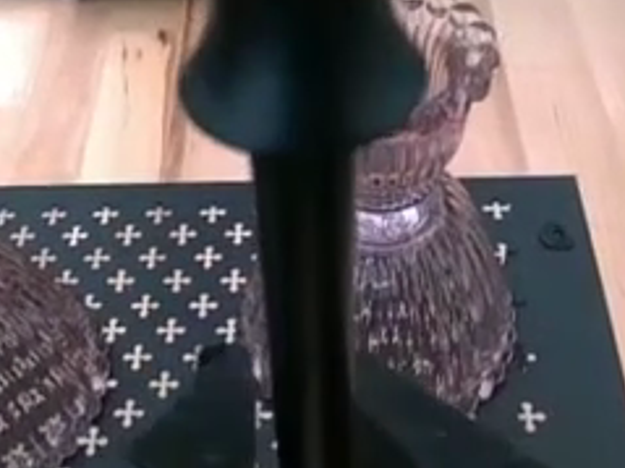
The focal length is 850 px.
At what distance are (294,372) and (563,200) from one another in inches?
7.11

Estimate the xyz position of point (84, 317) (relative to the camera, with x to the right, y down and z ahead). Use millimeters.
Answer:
(-58, 21, 211)

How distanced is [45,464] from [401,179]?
0.346 ft

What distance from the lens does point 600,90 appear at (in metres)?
0.467

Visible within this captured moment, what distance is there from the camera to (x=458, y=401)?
0.661 ft

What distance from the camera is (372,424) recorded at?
3.32 inches

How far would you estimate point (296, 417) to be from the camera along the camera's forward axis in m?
0.082

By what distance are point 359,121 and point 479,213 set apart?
0.594 feet

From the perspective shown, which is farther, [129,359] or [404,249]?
[129,359]

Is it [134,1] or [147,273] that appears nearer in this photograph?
[147,273]

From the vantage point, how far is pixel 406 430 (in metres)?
0.081

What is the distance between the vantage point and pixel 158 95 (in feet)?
1.554

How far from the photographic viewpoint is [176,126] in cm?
45.8

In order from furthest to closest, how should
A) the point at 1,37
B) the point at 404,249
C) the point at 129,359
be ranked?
the point at 1,37 → the point at 129,359 → the point at 404,249

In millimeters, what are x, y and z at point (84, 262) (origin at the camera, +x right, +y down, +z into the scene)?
(-64, 8, 232)

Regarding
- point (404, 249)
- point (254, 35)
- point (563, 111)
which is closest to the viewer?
point (254, 35)

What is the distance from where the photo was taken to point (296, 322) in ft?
0.251

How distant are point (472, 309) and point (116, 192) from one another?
0.366 feet

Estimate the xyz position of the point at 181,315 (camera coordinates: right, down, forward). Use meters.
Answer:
(-0.035, 0.021, 0.220)

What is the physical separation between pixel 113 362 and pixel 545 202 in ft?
0.414

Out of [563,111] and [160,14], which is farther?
[160,14]

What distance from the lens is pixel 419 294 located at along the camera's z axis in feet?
0.623

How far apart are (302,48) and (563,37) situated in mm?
465
